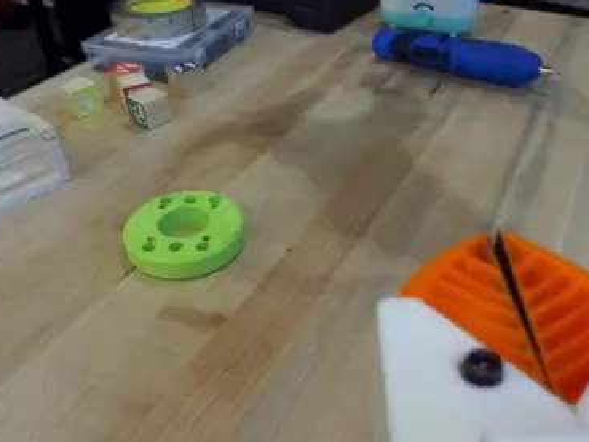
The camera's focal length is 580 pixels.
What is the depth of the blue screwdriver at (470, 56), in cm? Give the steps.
Physical size ≈ 22.2 cm
Edge pixels: (375, 36), (553, 74)
Size in pixels = √((553 − 375)² + (74 − 36)²) = 182 px
Depth = focal length × physical size ÷ size in pixels = 580 × 22.2 ÷ 182 = 70.7 cm
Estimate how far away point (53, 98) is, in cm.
64.4
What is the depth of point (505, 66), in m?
0.656
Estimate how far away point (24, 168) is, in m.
0.496
